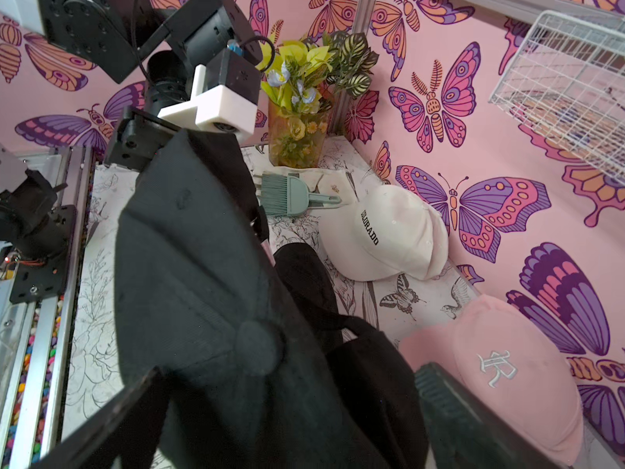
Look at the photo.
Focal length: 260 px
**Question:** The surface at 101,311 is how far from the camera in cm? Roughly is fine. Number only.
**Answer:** 41

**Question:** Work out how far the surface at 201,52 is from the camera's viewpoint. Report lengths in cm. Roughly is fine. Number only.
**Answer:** 23

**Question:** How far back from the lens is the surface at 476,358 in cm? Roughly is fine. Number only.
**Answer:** 40

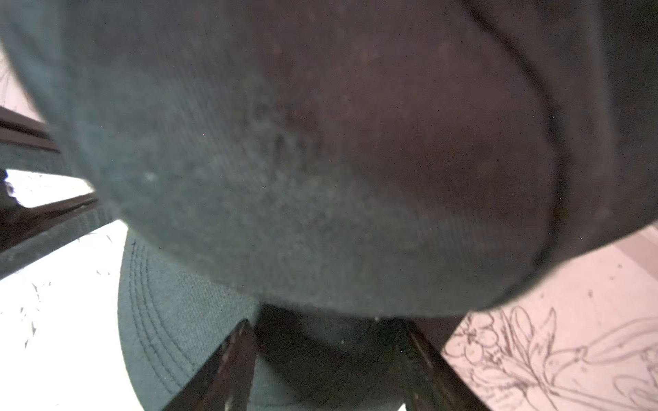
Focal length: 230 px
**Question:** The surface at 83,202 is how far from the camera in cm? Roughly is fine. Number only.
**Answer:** 11

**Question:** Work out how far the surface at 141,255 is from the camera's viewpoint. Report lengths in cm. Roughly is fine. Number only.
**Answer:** 13

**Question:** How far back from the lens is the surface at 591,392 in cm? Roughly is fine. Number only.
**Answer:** 9

